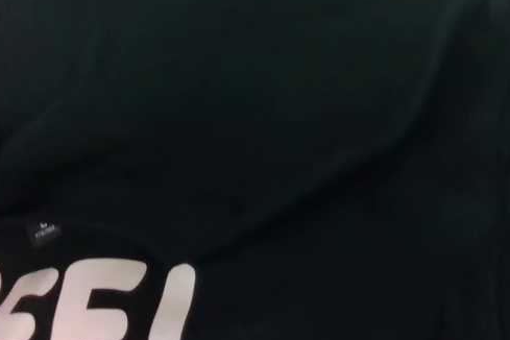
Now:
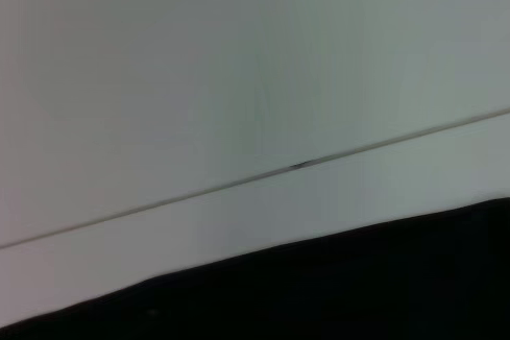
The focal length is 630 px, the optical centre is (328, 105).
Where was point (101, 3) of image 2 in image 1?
out of view
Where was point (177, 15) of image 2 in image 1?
out of view
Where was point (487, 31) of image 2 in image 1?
out of view
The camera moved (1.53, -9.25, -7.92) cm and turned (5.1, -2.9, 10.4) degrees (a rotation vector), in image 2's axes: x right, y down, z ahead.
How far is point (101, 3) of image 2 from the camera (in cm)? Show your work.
Match in image 1: out of view, so can't triangulate
Estimated depth: about 60.8 cm
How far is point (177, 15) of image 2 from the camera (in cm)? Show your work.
Match in image 1: out of view, so can't triangulate
Estimated depth: about 54.4 cm
